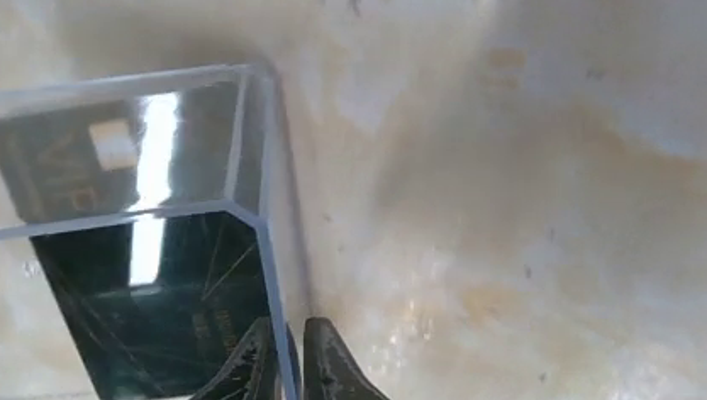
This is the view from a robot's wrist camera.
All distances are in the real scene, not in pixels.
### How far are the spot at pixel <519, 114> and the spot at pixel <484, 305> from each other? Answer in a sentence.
From the spot at pixel <519, 114> to the spot at pixel <484, 305> it is 4.9 centimeters.

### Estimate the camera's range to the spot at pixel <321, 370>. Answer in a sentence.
The spot at pixel <321, 370> appears at a camera distance of 11.1 centimeters.

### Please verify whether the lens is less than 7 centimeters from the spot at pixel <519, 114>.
no

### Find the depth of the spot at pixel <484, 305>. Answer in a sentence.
The spot at pixel <484, 305> lies at roughly 17.0 centimeters from the camera.

